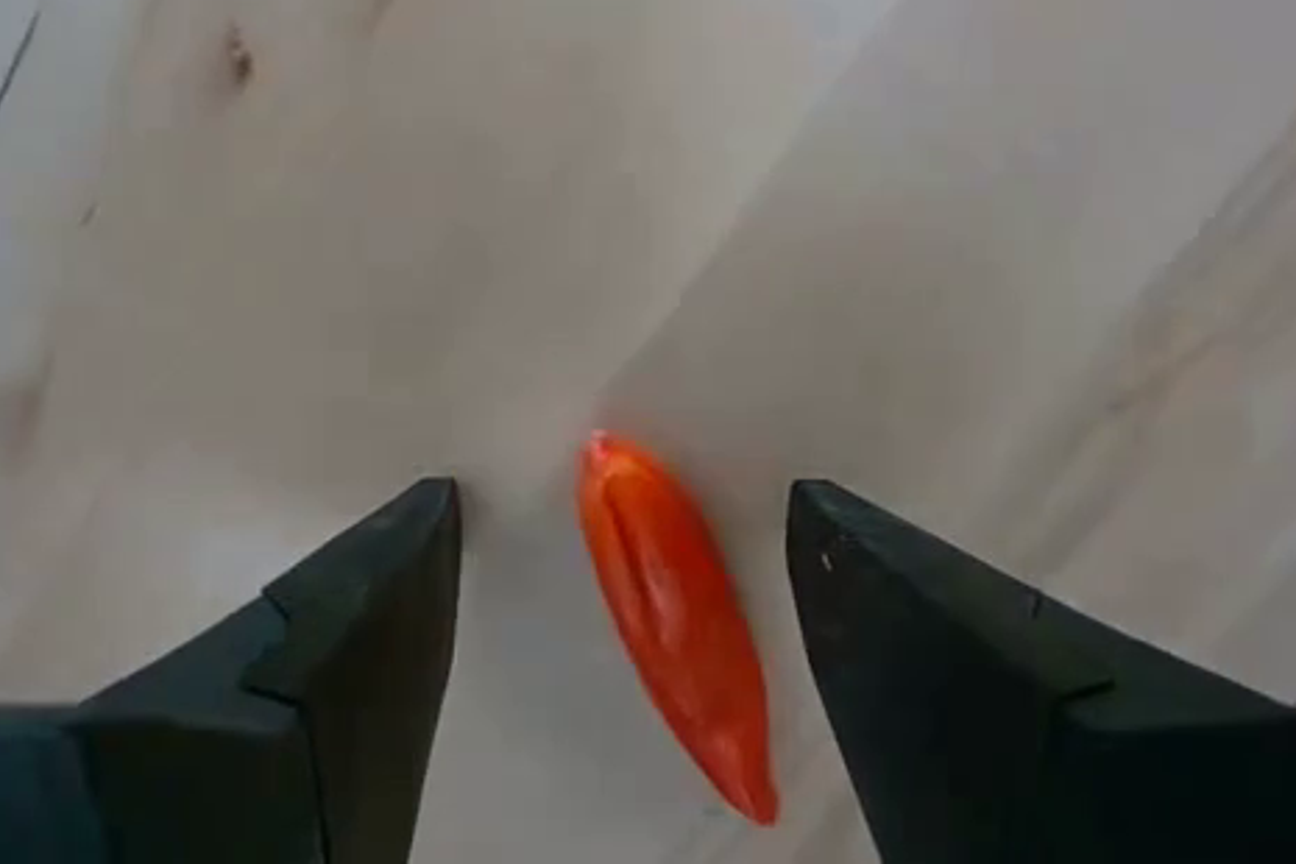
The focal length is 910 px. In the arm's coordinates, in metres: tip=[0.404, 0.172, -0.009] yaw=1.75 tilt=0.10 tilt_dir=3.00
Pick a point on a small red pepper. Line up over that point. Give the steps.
Small red pepper: pixel (673, 614)
Spot straight below the gripper: (635, 527)
Offset right in the image ~ 0.004 m
Offset up in the image ~ -0.008 m
Image right, in the arm's axes = (cos(yaw), sin(yaw)) = (cos(1.75), sin(1.75)) = (-0.178, 0.984)
Image up, in the arm's axes = (-sin(yaw), cos(yaw)) = (-0.984, -0.178)
Move = offset right * image right + offset up * image up = 0.004 * (-0.178, 0.984) + (-0.008) * (-0.984, -0.178) = (0.007, 0.005) m
Goal = tip + move = (0.404, 0.172) + (0.007, 0.005) = (0.411, 0.177) m
Distance to move = sqrt(0.007**2 + 0.005**2) = 0.009 m
Lined up to begin with (within 0.02 m)? 0.009 < 0.02, so yes
